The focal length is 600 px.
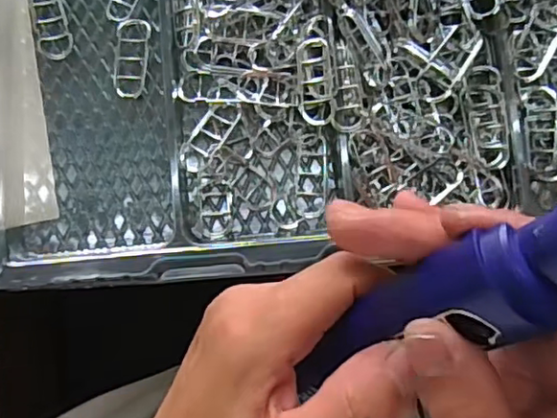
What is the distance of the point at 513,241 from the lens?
0.604ft

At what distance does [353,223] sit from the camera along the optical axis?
0.208m

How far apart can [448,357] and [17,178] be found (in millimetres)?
292

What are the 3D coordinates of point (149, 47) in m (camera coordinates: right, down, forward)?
(-0.086, -0.108, 0.386)

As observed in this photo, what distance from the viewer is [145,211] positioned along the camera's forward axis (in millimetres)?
385

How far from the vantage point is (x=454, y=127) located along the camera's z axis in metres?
0.382

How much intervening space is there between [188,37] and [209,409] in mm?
243

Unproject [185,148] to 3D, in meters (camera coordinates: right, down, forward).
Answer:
(-0.059, -0.039, 0.372)

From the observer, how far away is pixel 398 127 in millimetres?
378

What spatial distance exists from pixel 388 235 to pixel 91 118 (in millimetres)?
250

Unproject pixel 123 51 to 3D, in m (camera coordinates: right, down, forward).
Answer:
(-0.104, -0.106, 0.387)

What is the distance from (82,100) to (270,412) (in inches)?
9.86

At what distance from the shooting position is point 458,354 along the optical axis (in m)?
0.198

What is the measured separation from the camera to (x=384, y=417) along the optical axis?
0.213 m

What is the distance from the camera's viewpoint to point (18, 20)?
15.15 inches

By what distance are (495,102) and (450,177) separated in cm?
5.5

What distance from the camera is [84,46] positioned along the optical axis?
15.26 inches
